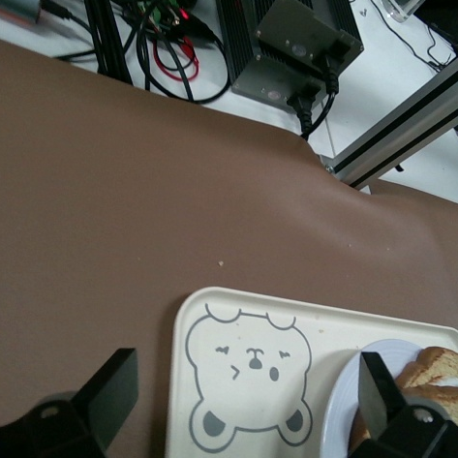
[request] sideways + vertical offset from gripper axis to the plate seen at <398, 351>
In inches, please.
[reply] 5.0in to the right, 2.7in down
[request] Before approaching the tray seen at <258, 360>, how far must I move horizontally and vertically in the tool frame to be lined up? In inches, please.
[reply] 0.1in to the left, 2.1in down
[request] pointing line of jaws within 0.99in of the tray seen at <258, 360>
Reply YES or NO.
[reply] NO
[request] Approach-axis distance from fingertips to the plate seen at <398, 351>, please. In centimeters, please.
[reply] Roughly 17.9cm
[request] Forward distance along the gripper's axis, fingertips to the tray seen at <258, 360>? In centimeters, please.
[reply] Roughly 12.8cm
